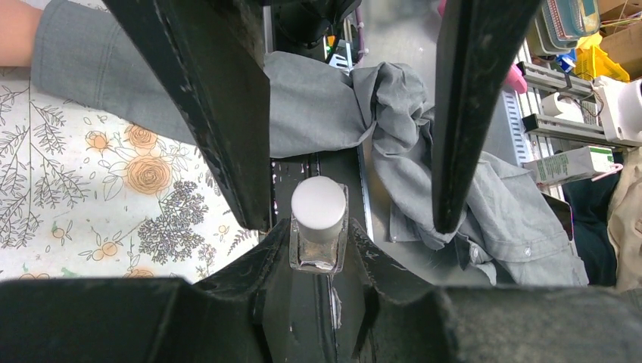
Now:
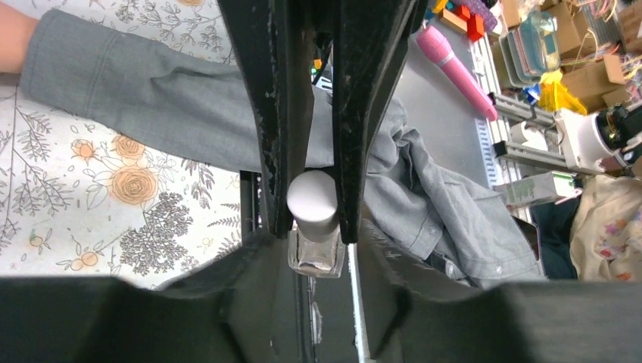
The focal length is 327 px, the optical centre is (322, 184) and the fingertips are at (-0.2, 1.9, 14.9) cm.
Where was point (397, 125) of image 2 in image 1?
[417, 103]
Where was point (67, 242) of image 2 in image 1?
[87, 233]
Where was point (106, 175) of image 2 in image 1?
[121, 166]
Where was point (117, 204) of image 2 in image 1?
[133, 194]
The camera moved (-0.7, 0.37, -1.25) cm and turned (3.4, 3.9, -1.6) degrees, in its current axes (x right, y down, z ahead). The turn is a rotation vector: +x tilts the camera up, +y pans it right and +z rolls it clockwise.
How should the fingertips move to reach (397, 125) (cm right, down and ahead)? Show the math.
Match in image 1: (417, 103)
Lens distortion: small
Corrected for the turn = (417, 103) rotated by (-3.4, -3.9, 1.6) degrees = (394, 127)
Parallax in x = 394 − 397 = -3 px, too small to triangulate
Depth ≈ 37.9 cm
Right of the camera = (x − centre x) × depth ÷ focal length = (397 − 322) × 37.9 ÷ 327 = 8.7 cm
Down from the camera = (y − centre y) × depth ÷ focal length = (125 − 184) × 37.9 ÷ 327 = -6.8 cm
Offset = (right, down, depth) − fingertips = (8.7, -6.8, 37.9) − (-0.2, 1.9, 14.9) = (8.9, -8.7, 23.0) cm
Between the fingers? no
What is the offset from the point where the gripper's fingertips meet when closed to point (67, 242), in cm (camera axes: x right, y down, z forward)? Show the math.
Match in image 1: (87, 233)
Lens distortion: small
Corrected for the turn = (87, 233) rotated by (-3.4, -3.9, 1.6) degrees = (47, 249)
Parallax in x = 47 − 67 = -20 px
Pixels from centre = 47 − 322 = -275 px
Depth = (focal length × move right − pixels from centre × move ahead) ÷ parallax = (327 × (-0.7) − (-275) × (-1.25)) ÷ (-20) = (-228.9 − 343.75) ÷ (-20) = -572.65 ÷ (-20) = 28.6 cm
Right of the camera ≈ -22.7 cm
Down from the camera ≈ 5.1 cm
Offset = (right, down, depth) − fingertips = (-22.7, 5.1, 28.6) − (-0.2, 1.9, 14.9) = (-22.5, 3.2, 13.7) cm
Between the fingers? no
